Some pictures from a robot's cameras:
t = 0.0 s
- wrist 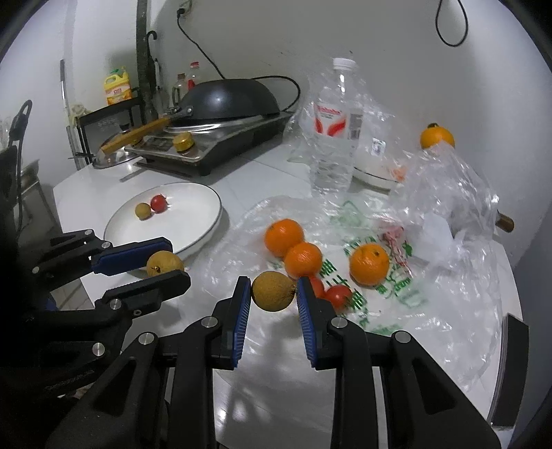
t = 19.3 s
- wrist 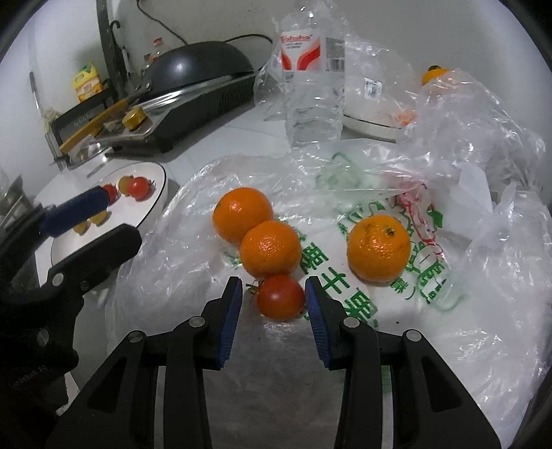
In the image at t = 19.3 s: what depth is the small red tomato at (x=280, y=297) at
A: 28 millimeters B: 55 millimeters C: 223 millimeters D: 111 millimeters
D
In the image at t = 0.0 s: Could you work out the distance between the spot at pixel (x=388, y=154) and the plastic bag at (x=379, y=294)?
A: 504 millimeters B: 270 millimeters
B
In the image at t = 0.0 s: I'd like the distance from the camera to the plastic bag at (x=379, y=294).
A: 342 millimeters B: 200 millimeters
B
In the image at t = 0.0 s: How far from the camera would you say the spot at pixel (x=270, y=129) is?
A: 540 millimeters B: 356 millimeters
A
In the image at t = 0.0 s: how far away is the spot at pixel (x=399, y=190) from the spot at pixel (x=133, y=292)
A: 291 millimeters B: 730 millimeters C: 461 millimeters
A
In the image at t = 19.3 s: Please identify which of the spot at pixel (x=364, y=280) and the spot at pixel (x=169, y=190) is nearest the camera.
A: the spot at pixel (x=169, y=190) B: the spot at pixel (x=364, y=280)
B
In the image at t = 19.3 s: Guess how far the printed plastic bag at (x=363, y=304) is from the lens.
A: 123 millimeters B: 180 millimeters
A
